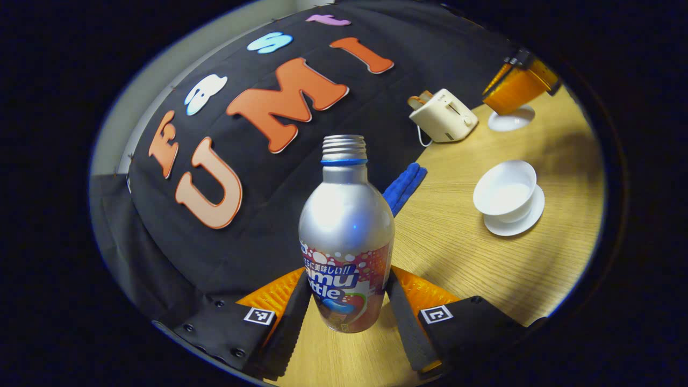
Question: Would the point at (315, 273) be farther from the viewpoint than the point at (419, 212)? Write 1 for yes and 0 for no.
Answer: 0

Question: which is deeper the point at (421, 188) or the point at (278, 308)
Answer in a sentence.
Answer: Between the point at (421, 188) and the point at (278, 308), the greater distance from the camera belongs to the point at (421, 188).

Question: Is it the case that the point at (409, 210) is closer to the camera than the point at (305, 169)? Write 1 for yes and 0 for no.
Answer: 1

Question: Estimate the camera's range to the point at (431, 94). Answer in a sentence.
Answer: The scene depth at the point at (431, 94) is 40.2 cm.

